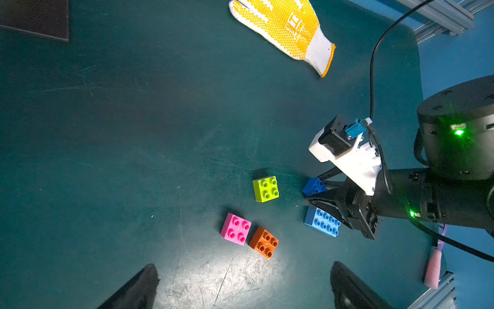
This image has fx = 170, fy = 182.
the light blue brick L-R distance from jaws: right 0.134 m
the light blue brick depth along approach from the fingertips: 0.159 m
